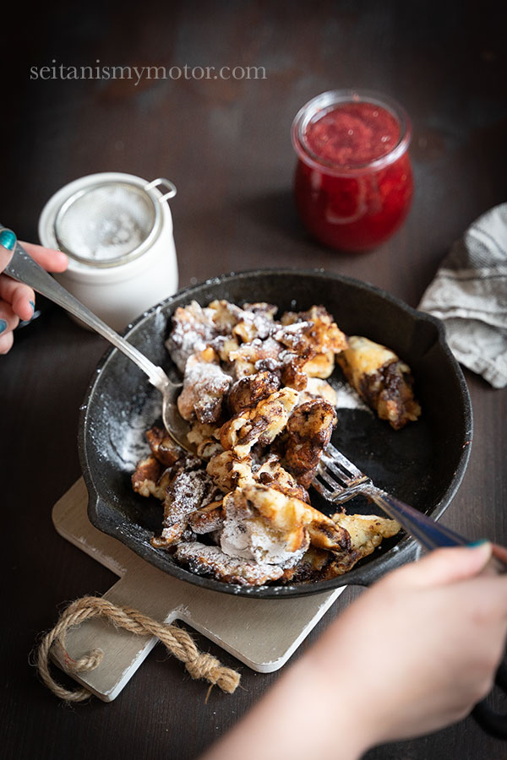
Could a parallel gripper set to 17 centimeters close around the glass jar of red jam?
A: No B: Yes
B
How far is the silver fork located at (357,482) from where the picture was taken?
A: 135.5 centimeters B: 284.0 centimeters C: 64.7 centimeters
C
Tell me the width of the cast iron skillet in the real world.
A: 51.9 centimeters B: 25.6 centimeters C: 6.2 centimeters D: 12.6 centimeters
B
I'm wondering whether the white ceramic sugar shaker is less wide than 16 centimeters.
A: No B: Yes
B
